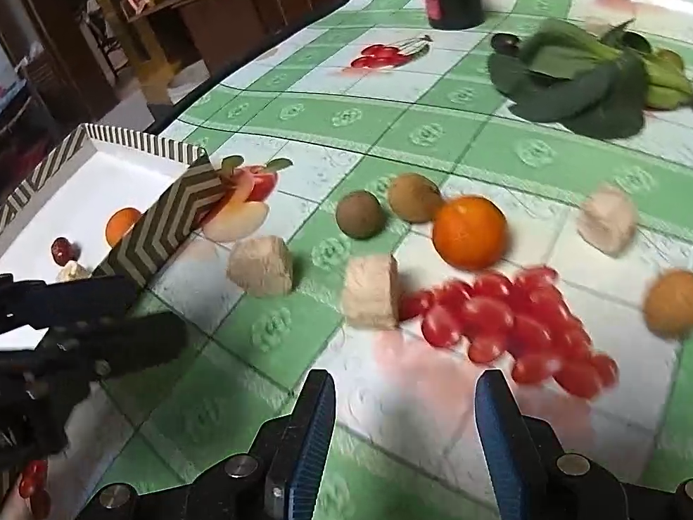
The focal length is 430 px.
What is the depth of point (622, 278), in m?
0.169
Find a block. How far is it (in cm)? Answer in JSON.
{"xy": [259, 264], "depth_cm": 19.3}
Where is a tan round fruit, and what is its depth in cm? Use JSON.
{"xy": [677, 299], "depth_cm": 13.5}
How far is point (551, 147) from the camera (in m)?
0.230
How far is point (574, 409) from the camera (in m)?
0.142
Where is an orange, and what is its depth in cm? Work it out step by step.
Position in the image: (471, 229)
Edges: (432, 233), (507, 233)
Apparent size = 507 - 432 = 75 px
Physical size ≈ 3.1 cm
Depth = focal length · physical size / apparent size = 430 · 3.1 / 75 = 17.8 cm
